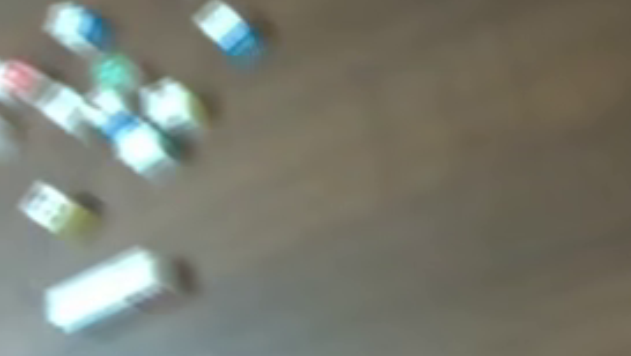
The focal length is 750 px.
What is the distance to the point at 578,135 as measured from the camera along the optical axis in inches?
19.37

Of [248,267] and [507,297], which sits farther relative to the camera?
[248,267]

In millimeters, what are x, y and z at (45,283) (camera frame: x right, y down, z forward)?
(-226, 88, 640)

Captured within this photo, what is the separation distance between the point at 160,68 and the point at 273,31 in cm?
11.7

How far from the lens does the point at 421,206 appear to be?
0.519 m

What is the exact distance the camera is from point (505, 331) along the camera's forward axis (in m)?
0.461

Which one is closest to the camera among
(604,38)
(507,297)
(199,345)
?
(507,297)

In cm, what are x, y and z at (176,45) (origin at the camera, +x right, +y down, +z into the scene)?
(-12.6, -12.2, 69.4)

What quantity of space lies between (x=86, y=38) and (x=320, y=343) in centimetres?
39.7

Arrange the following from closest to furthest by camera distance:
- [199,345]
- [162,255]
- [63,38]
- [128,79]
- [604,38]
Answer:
[604,38] < [199,345] < [162,255] < [128,79] < [63,38]

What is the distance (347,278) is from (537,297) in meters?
0.130

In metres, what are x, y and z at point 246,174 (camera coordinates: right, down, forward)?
(-0.054, -0.003, 0.595)

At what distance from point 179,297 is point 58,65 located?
312mm

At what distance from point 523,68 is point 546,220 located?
119 millimetres

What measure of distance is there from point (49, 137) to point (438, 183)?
0.386 meters

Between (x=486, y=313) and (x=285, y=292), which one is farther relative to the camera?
(x=285, y=292)

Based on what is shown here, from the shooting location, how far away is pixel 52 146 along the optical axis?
70.6 centimetres

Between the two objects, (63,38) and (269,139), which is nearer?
(269,139)

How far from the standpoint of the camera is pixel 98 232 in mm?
637

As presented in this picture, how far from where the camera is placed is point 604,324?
437mm

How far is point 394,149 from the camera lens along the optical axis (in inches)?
21.57

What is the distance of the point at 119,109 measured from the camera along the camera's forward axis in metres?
0.651

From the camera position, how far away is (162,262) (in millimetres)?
586
